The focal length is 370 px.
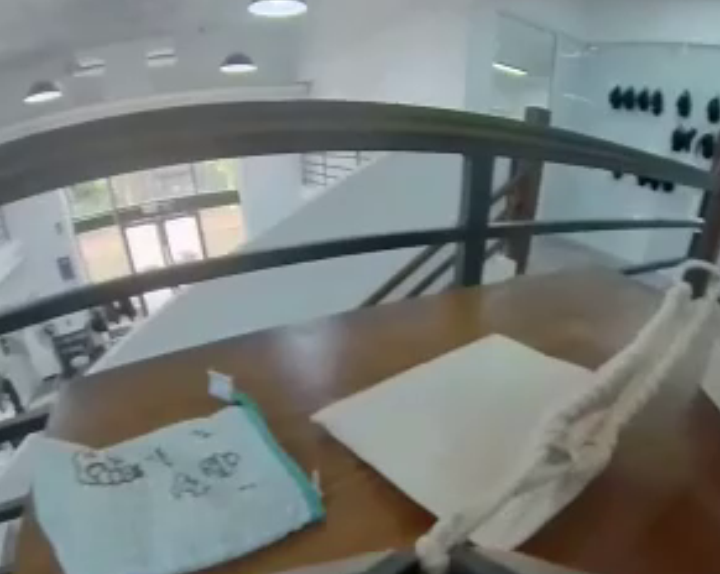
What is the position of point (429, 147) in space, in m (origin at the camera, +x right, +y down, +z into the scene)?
(0.120, -0.259, 0.672)

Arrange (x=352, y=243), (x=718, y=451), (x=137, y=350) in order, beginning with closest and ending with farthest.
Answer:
(x=718, y=451) → (x=352, y=243) → (x=137, y=350)

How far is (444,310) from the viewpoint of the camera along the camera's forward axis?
53.3cm

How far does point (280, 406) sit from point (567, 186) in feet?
15.129

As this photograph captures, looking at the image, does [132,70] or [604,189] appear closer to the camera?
[604,189]

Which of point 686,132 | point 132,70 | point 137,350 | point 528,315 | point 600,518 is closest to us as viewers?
point 600,518

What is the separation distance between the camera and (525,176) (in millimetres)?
2654

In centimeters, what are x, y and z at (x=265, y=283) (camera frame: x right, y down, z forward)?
(-53.1, -2.8, 213.3)

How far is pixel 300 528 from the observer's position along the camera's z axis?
0.707 feet

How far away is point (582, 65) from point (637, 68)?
663 millimetres

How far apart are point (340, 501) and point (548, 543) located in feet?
0.493

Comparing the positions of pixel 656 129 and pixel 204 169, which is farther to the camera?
pixel 204 169

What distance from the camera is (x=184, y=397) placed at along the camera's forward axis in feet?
1.192

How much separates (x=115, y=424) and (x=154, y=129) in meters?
0.376

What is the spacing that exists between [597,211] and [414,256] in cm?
268.3

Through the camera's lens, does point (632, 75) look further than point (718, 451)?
Yes

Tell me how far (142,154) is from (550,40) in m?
4.610

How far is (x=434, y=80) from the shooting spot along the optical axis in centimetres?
351.6

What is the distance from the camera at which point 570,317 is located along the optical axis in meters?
0.504

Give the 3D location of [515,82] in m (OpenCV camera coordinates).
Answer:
(1.562, -2.253, 3.642)

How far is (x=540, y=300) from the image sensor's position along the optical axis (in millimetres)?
564

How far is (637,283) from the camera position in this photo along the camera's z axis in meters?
0.660

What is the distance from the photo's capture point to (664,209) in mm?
3052
